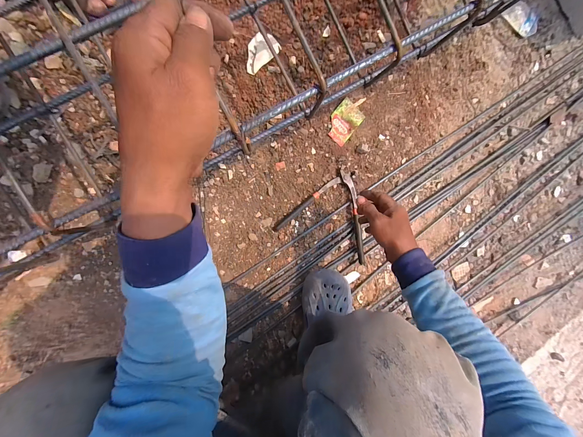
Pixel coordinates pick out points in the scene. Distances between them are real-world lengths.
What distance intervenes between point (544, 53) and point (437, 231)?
560 millimetres

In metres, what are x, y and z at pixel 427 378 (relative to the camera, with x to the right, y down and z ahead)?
(0.102, 0.120, 0.190)

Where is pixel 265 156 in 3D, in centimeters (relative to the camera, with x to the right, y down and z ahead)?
(-5.7, -13.6, 56.2)

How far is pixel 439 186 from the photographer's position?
2.076ft

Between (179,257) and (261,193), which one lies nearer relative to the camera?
(179,257)

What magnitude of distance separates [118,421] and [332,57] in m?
0.67

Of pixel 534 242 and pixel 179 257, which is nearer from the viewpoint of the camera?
pixel 179 257

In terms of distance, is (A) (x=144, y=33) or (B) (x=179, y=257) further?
(B) (x=179, y=257)

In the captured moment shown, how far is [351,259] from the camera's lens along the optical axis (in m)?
0.60

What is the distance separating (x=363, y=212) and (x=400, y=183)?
23.9 cm

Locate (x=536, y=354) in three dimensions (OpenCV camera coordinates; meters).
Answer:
(0.650, 0.361, 0.678)

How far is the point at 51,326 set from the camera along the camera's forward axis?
50.2 centimetres

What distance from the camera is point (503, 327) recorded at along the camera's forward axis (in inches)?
26.19

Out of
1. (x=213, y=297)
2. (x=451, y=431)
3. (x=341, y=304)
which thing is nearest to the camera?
(x=451, y=431)

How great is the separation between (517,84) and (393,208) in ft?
1.92

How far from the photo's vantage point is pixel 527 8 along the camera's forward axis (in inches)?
25.60

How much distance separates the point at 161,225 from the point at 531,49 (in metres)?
0.98

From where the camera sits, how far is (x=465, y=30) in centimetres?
63.7

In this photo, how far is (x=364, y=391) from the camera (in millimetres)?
187

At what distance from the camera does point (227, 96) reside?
1.732ft

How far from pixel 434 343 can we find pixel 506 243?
2.040ft

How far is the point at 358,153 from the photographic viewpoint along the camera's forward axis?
0.60 m

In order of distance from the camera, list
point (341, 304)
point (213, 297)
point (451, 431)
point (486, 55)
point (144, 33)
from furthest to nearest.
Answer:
point (486, 55) > point (341, 304) > point (213, 297) > point (451, 431) > point (144, 33)
